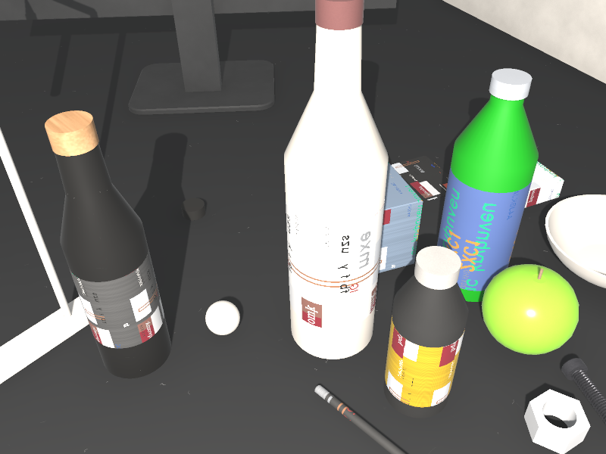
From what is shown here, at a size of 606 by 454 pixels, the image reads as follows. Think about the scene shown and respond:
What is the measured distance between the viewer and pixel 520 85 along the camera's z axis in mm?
447

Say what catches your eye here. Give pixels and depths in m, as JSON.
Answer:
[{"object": "bottle", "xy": [107, 253], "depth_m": 0.417}, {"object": "ball", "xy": [223, 318], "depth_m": 0.519}]

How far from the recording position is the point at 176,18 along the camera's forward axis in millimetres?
837

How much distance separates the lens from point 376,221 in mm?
437

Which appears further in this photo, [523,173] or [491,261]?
[491,261]

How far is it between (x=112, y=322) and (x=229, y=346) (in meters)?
0.11

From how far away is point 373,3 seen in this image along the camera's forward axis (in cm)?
86.3

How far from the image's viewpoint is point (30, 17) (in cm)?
85.2

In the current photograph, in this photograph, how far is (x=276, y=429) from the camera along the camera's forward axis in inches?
18.21

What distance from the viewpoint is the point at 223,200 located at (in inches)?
27.61

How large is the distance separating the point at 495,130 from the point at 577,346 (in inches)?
8.36

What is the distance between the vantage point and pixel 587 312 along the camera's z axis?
0.55 metres

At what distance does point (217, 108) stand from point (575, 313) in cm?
57.7

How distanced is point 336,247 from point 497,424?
193mm

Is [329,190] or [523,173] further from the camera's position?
[523,173]

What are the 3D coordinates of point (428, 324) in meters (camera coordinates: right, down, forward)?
(0.086, 0.068, 0.404)

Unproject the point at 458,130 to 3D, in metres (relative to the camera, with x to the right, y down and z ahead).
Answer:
(0.218, -0.136, 0.823)

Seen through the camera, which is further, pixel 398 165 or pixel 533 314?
pixel 398 165
